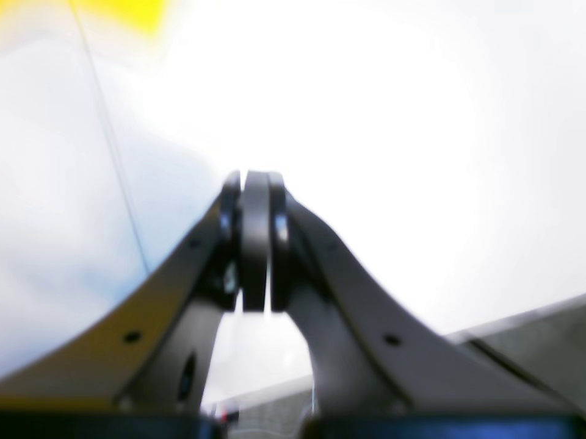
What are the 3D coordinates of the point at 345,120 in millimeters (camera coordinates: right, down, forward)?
(31, -60, 206)

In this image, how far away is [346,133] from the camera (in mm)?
207

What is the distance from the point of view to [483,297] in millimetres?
230

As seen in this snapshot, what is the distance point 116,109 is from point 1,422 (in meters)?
0.189

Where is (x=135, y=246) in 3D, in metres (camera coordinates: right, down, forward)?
(-0.095, 0.016, 0.195)

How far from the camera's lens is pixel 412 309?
0.223 meters

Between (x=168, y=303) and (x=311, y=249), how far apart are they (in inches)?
1.41

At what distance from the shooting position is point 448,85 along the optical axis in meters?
0.212

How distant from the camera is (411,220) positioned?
0.218 m

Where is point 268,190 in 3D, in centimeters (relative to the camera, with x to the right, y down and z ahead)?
(-0.8, -0.9, 9.9)

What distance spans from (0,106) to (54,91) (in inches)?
1.28

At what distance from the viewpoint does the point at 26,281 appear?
0.187 m

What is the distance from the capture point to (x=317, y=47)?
19.9cm

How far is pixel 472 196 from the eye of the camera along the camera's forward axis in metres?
0.222

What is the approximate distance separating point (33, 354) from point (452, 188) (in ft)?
0.919

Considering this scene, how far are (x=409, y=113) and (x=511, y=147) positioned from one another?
0.070 m

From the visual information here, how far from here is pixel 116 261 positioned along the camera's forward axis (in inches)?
7.64

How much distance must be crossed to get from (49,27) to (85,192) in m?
0.096
